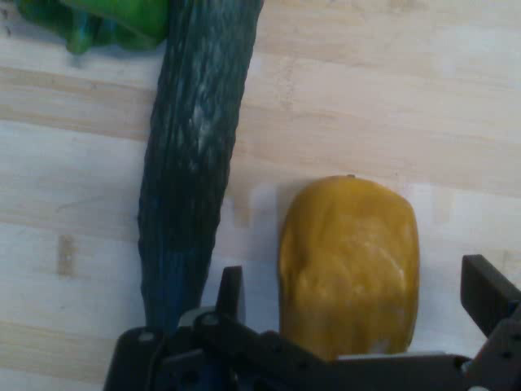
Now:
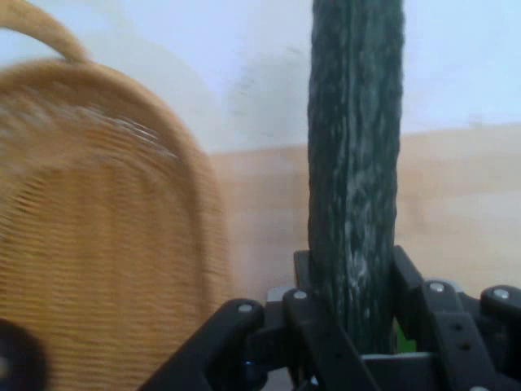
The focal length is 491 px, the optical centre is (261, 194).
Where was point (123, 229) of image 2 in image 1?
out of view
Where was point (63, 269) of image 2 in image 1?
out of view
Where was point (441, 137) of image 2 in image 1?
out of view
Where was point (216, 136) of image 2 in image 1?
out of view
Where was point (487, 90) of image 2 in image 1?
out of view
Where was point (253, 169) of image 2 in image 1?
out of view
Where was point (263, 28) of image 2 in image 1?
out of view
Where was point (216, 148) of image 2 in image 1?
out of view
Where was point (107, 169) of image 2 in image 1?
out of view
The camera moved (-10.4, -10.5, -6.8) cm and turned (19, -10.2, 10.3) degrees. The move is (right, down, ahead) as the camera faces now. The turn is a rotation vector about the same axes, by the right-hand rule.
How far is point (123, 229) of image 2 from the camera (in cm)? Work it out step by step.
Match in image 1: out of view, so can't triangulate
Estimated depth ≈ 36.7 cm
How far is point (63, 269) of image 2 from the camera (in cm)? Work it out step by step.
Match in image 1: out of view, so can't triangulate
Estimated depth ≈ 37.0 cm
